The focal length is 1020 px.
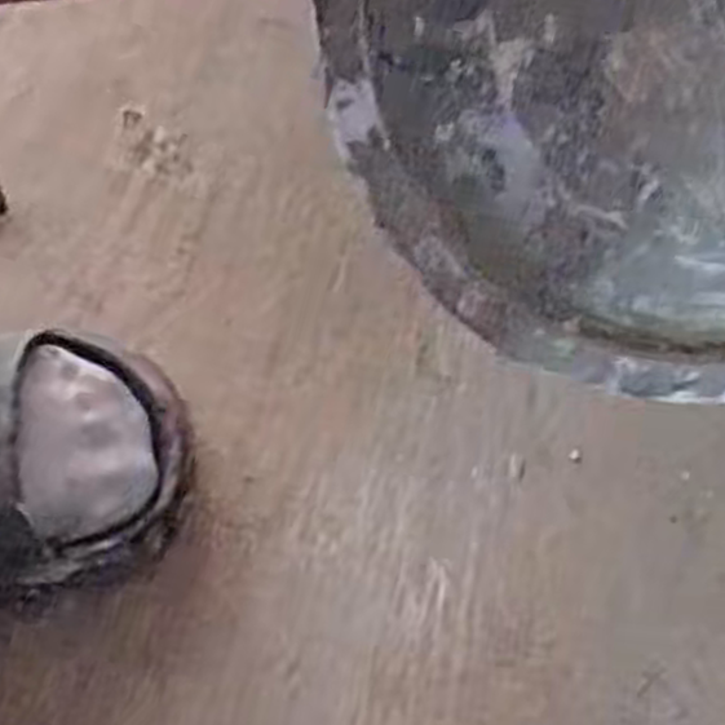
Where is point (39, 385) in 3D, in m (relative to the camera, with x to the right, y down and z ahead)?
(-0.135, 0.008, 0.457)

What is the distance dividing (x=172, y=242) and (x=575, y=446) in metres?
0.228

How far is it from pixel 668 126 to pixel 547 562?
18.9cm

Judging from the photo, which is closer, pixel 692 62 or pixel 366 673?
pixel 692 62

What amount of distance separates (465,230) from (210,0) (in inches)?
10.21

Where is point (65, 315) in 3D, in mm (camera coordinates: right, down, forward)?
(-142, -24, 515)

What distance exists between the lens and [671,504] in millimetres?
435

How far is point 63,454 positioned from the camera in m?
0.443

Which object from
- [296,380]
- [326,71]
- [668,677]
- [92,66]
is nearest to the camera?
[326,71]

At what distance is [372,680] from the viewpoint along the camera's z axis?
0.434m

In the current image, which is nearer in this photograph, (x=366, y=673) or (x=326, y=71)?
(x=326, y=71)

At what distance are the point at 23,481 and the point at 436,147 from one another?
212mm

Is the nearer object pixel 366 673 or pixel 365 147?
pixel 365 147

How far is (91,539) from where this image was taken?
44.2 cm

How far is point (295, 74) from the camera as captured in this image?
1.761 feet

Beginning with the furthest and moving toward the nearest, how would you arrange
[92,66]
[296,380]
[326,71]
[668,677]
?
[92,66], [296,380], [668,677], [326,71]

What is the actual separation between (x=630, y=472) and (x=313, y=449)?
0.463 feet

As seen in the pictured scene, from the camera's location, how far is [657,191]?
388 millimetres

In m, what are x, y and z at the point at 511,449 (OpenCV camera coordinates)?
(0.066, 0.038, 0.453)

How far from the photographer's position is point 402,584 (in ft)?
1.454

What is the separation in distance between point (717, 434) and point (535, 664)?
0.406 ft

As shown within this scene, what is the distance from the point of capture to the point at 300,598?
45.0 centimetres

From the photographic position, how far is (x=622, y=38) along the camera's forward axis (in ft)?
1.240
